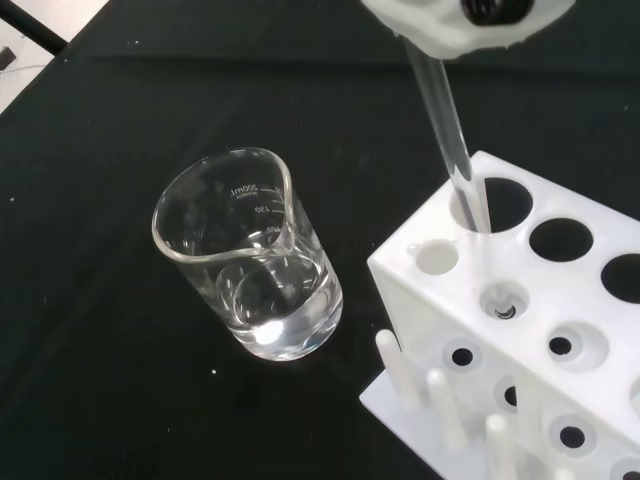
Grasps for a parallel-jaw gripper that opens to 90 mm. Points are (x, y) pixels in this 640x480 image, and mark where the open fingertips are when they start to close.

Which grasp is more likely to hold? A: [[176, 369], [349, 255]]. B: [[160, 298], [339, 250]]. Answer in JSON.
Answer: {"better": "B", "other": "slips"}

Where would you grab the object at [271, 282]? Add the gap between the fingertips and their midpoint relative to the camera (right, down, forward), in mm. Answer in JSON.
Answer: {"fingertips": [[165, 290], [322, 191]], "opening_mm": 90, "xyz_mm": [-38, 0, 298]}

